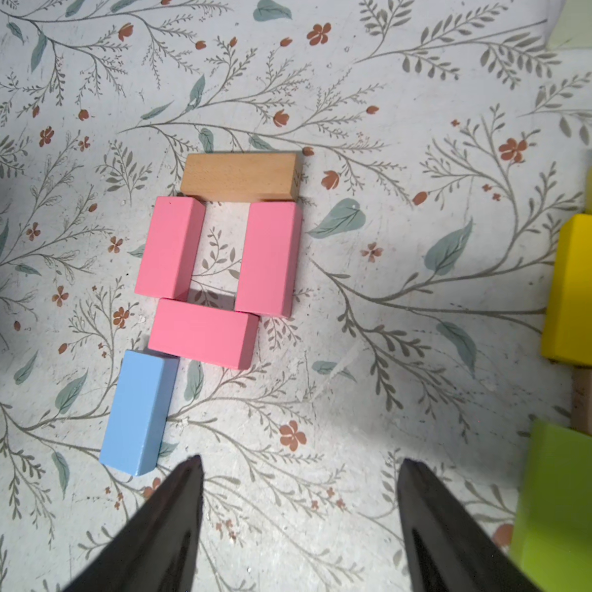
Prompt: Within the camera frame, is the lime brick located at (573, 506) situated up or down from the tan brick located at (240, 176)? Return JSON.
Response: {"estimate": "down"}

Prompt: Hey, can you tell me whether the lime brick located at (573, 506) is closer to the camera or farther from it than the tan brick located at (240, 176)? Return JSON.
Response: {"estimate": "closer"}

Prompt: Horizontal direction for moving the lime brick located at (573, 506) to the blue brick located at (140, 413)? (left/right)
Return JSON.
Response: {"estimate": "left"}

